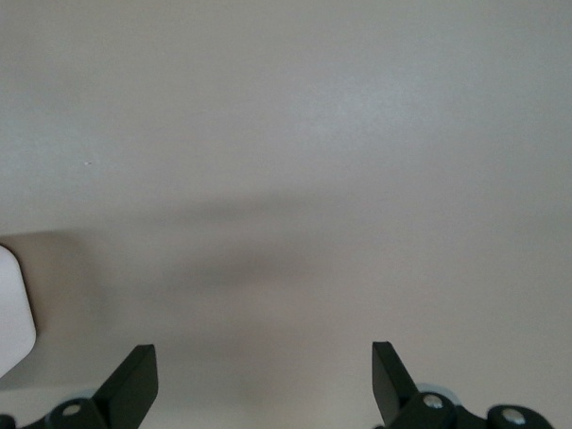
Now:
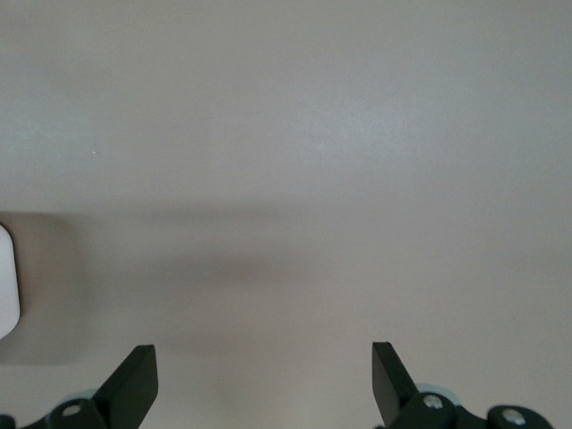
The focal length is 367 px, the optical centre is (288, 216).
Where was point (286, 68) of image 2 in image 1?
[272, 49]
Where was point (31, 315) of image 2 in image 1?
[48, 334]
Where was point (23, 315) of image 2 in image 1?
[39, 335]
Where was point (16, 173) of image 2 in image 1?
[13, 194]
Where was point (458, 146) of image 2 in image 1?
[467, 110]
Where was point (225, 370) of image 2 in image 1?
[247, 371]
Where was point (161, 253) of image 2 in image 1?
[167, 259]
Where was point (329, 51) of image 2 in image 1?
[316, 25]
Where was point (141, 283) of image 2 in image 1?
[151, 292]
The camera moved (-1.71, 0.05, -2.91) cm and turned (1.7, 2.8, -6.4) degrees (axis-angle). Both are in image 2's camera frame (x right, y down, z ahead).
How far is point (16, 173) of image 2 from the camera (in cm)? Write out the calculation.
In image 1: (13, 194)
Lens distortion: small
Corrected for the turn = (13, 194) rotated by (-1.7, -2.8, 6.4) degrees = (-11, 172)
Disparity in x = -11 - 16 = -27 px
Pixels from centre = -11 - 288 = -299 px
Depth = (focal length * move right - pixels from centre * move ahead) / disparity = (367 * (-1.71) - (-299) * (-2.91)) / (-27) = (-627.57 - 870.09) / (-27) = -1497.66 / (-27) = 55.5 cm
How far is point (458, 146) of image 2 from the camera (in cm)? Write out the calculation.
In image 1: (467, 110)
Lens distortion: small
Corrected for the turn = (467, 110) rotated by (-1.7, -2.8, 6.4) degrees = (454, 143)
Disparity in x = 454 - 458 = -4 px, too small to triangulate
Estimated depth ≈ 54.1 cm
